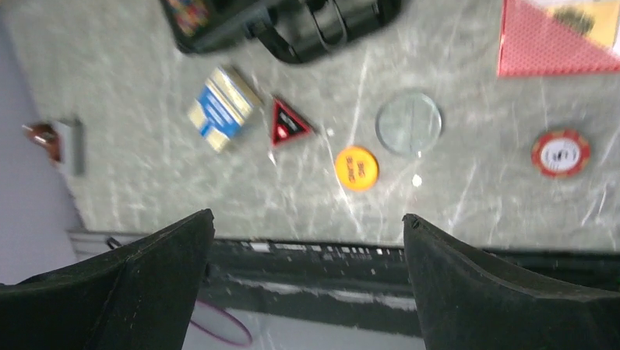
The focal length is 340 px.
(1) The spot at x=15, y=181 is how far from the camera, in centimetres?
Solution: 65.3cm.
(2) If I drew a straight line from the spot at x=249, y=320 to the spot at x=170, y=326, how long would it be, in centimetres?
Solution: 46.5cm.
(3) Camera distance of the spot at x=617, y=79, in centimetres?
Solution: 25.0cm.
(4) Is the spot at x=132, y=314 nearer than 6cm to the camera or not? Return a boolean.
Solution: False
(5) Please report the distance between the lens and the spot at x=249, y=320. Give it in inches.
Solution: 21.1in.
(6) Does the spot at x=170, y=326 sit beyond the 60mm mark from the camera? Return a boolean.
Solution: True
